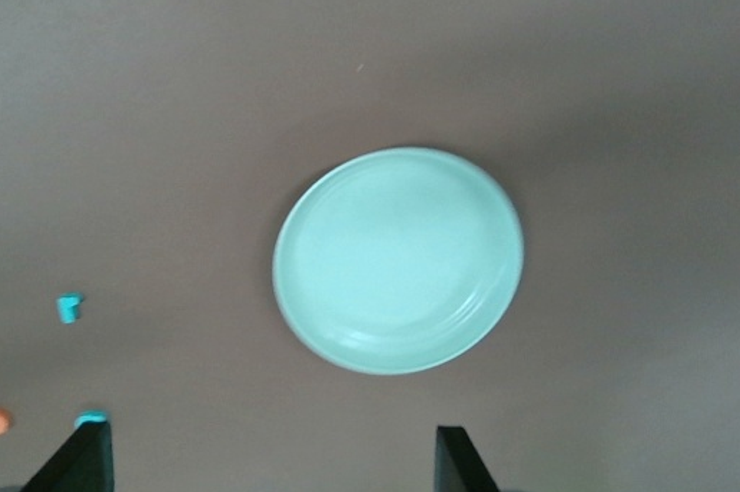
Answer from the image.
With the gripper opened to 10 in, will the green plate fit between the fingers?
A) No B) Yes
B)
